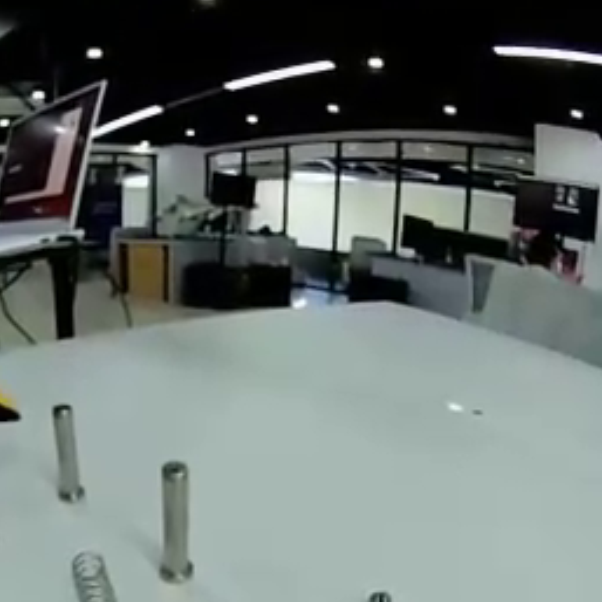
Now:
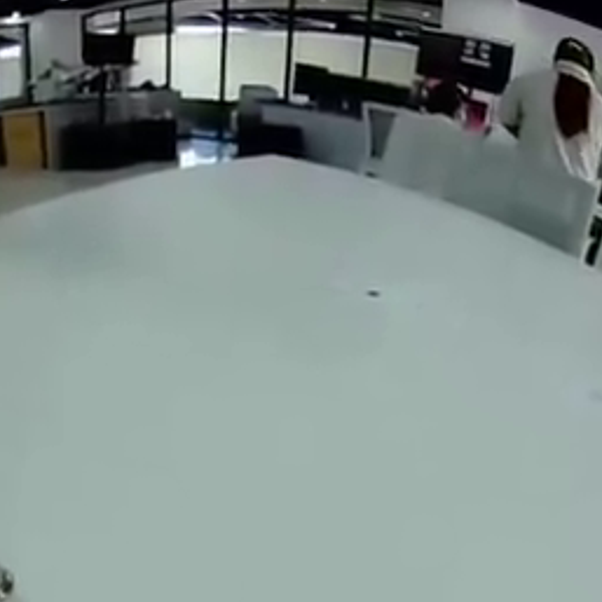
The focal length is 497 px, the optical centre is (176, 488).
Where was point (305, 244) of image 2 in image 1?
[419, 375]
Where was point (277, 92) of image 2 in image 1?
[386, 245]
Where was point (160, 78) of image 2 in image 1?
[277, 224]
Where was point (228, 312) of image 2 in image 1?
[359, 417]
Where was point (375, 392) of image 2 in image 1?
[480, 480]
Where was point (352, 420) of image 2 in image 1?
[462, 496]
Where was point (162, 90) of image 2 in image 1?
[279, 236]
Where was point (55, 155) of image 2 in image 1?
[175, 289]
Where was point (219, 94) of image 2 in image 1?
[331, 245]
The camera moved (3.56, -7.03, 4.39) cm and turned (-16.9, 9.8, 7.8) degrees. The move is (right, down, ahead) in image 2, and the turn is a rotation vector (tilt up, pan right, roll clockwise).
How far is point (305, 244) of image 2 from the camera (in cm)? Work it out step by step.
In image 1: (419, 375)
Lens distortion: too large to triangulate
Depth ≈ 48.5 cm
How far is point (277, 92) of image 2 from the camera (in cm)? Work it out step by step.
In image 1: (386, 245)
Lens distortion: too large to triangulate
Depth ≈ 353.9 cm
